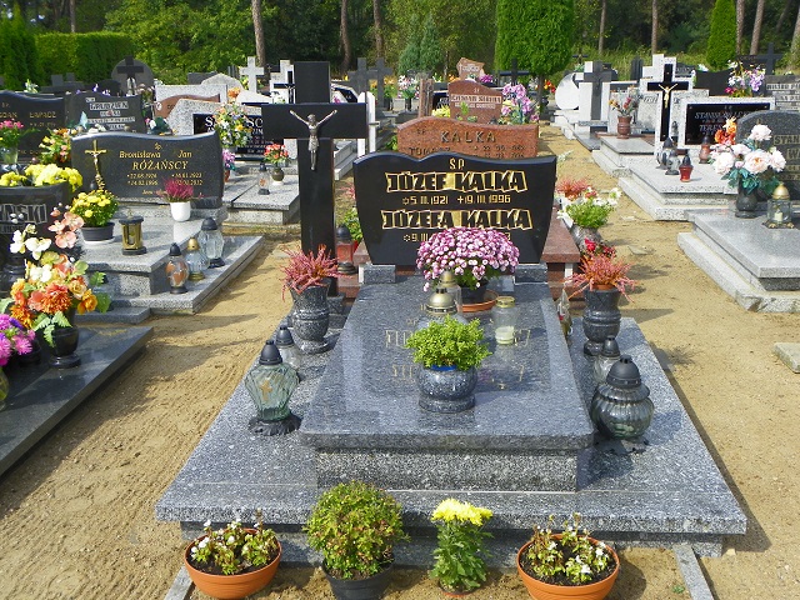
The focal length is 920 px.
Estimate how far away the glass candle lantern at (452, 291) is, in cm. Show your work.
Edges: (441, 274), (462, 312)
Real span ≈ 19.4 cm
Span in the image = √((462 - 441)² + (312 - 274)²) = 43 px
Distance = focal length · real span / span in the image = 920 · 19.4 / 43 = 415.1 cm
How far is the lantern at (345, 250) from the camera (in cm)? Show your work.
Edges: (345, 225), (344, 275)
Real span ≈ 32.3 cm
Span in the image = √((345 - 344)² + (275 - 225)²) = 50 px
Distance = focal length · real span / span in the image = 920 · 32.3 / 50 = 594.3 cm
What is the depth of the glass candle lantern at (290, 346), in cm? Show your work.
Edges: (278, 327), (299, 373)
Real span ≈ 22.0 cm
Span in the image = √((299 - 278)² + (373 - 327)²) = 51 px
Distance = focal length · real span / span in the image = 920 · 22.0 / 51 = 396.9 cm
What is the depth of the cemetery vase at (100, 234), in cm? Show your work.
Edges: (82, 237), (114, 231)
Real span ≈ 22.9 cm
Span in the image = √((114 - 82)² + (237 - 231)²) = 33 px
Distance = focal length · real span / span in the image = 920 · 22.9 / 33 = 638.4 cm
